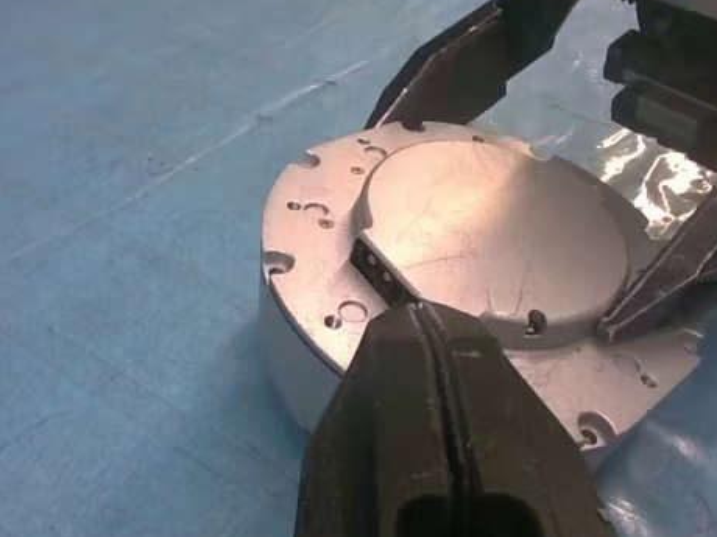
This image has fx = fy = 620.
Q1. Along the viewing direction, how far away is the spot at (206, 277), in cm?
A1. 17.0 cm.

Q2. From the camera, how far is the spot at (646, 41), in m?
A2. Looks like 0.160 m.

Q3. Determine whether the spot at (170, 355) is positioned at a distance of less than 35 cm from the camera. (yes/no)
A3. Yes.

